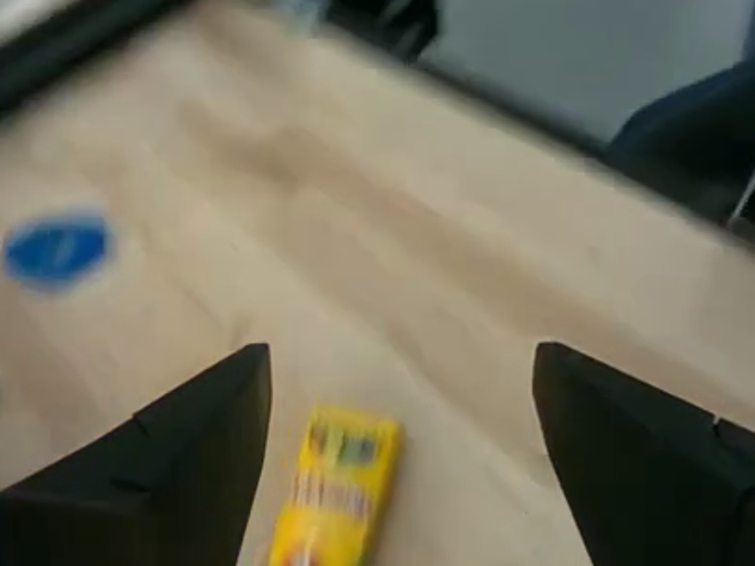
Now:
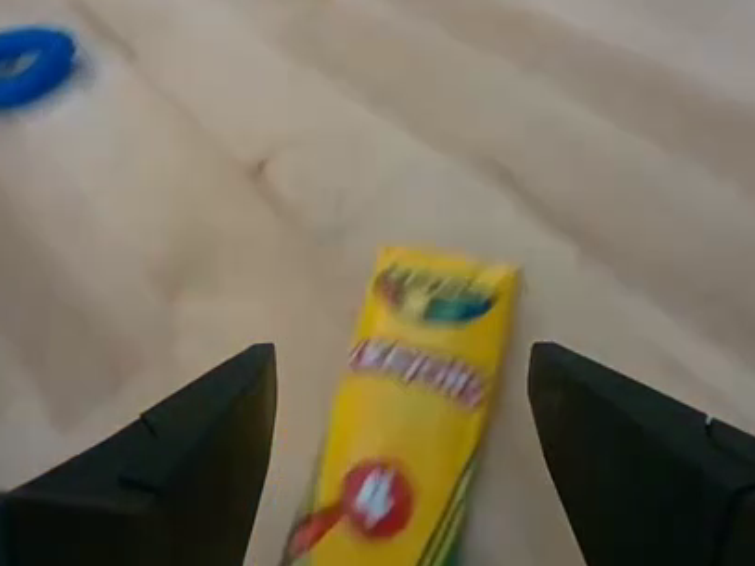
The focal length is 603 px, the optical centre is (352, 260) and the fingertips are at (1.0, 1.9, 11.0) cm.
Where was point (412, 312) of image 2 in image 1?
[330, 459]
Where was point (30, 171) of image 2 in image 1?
[73, 334]
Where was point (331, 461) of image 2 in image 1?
[275, 558]
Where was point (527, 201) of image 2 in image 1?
[417, 365]
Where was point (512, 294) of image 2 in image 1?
[395, 444]
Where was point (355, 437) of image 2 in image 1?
[291, 543]
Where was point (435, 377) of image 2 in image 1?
[342, 503]
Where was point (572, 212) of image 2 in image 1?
[445, 377]
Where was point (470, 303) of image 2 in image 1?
[367, 451]
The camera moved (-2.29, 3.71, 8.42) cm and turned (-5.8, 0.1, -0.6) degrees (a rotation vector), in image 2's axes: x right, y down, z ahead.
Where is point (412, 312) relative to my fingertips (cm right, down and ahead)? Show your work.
Same point in image 1: (330, 459)
Lens distortion: small
Without the rotation = (330, 459) rotated by (5.8, -0.1, 0.6) degrees = (328, 393)
Parallax in x = 328 − 412 = -84 px
Pixels from centre = 328 − 352 = -24 px
Depth = (focal length × move right − pixels from centre × move ahead) ÷ parallax = (603 × (-2.29) − (-24) × 8.42) ÷ (-84) = (-1380.87 − (-202.08)) ÷ (-84) = -1178.79 ÷ (-84) = 14.0 cm
Right of the camera = (x − centre x) × depth ÷ focal length = (412 − 352) × 14.0 ÷ 603 = 1.4 cm
Down from the camera = (y − centre y) × depth ÷ focal length = (312 − 260) × 14.0 ÷ 603 = 1.2 cm
Offset = (right, down, depth) − fingertips = (1.4, 1.2, 14.0) − (1.0, 1.9, 11.0) = (0.4, -0.7, 3.0) cm
Would closing now pinch that exact spot? no
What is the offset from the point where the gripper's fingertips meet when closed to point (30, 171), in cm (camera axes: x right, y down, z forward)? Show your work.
Same point in image 1: (73, 334)
Lens distortion: small
Without the rotation = (73, 334) rotated by (5.8, -0.1, 0.6) degrees = (73, 270)
Parallax in y = 270 − 171 = 99 px
Pixels from centre = 270 − 260 = 10 px
Depth = (focal length × move down − pixels from centre × move ahead) ÷ parallax = (603 × 3.71 − 10 × 8.42) ÷ 99 = (2237.13 − 84.2) ÷ 99 = 2152.93 ÷ 99 = 21.7 cm
Right of the camera ≈ -11.7 cm
Down from the camera ≈ -3.2 cm
Offset = (right, down, depth) − fingertips = (-11.7, -3.2, 21.7) − (1.0, 1.9, 11.0) = (-12.7, -5.1, 10.7) cm
Would closing now pinch that exact spot? no
